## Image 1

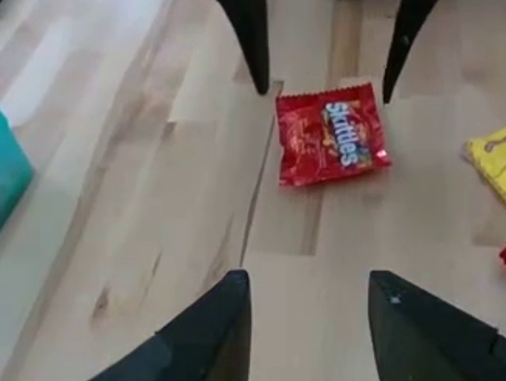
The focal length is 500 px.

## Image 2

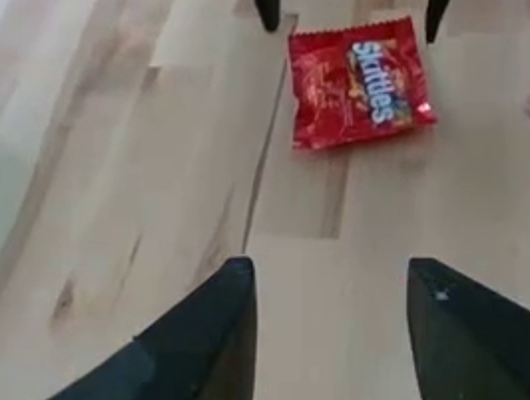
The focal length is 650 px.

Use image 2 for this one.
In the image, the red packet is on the right.
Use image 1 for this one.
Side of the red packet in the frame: right.
